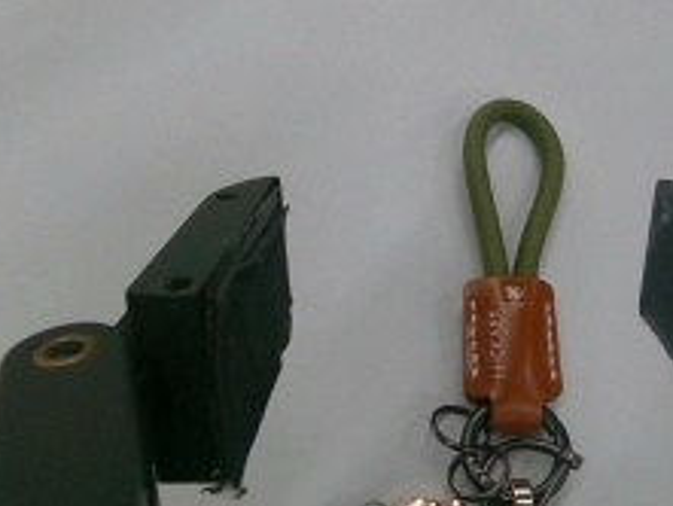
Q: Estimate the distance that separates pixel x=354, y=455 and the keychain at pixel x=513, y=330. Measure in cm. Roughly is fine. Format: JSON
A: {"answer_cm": 5}
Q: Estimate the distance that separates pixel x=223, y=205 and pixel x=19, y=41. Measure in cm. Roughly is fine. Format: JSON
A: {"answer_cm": 17}
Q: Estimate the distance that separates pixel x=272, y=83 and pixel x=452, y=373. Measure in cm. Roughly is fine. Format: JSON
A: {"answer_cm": 11}
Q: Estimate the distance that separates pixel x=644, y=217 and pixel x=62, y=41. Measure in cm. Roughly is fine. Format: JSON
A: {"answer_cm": 20}
